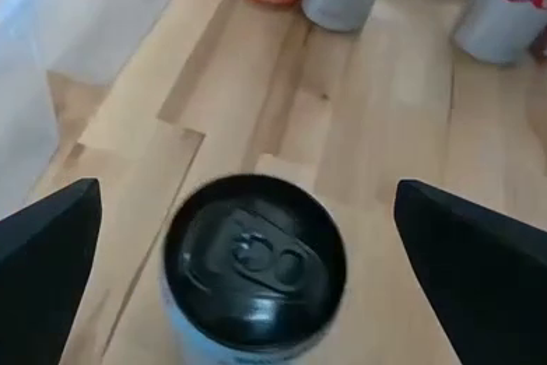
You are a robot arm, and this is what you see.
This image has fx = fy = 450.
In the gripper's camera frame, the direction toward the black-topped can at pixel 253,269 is down.
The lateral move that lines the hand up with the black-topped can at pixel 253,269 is 2 millimetres to the right.
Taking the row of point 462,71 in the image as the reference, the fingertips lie below it.
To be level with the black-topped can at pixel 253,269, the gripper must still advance 8 millimetres.
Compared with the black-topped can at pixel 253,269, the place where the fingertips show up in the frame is higher.
